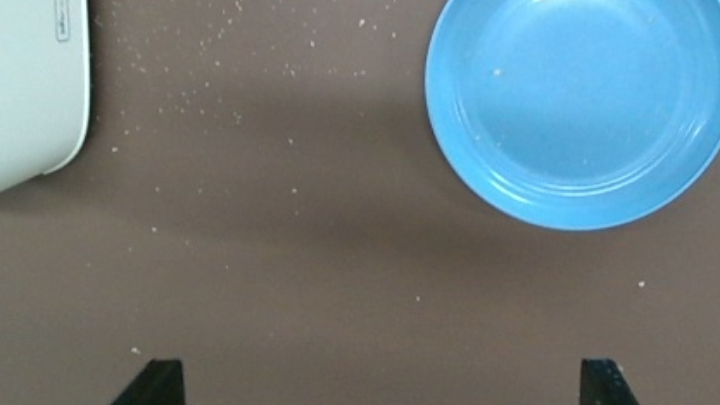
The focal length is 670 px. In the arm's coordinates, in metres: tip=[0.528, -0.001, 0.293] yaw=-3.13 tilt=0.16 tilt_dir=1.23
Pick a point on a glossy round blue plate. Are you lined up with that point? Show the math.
Glossy round blue plate: pixel (581, 73)
Going straight down, the gripper lands at: (433, 118)
Offset right in the picture ≈ 0.095 m
Offset up in the picture ≈ 0.026 m
Picture right, in the arm's axes = (cos(yaw), sin(yaw)) = (cos(-3.13), sin(-3.13)) = (-1.000, -0.012)
Picture up, in the arm's axes = (-sin(yaw), cos(yaw)) = (0.012, -1.000)
Move = offset right × picture right + offset up × picture up = 0.095 × (-1.000, -0.012) + 0.026 × (0.012, -1.000) = (-0.095, -0.027) m
New position = tip + move = (0.528, -0.001) + (-0.095, -0.027) = (0.433, -0.028) m
Length of the move = √((-0.095)² + (-0.027)²) = 0.099 m
Lined up (within 0.02 m)? 0.099 ≥ 0.02, so no
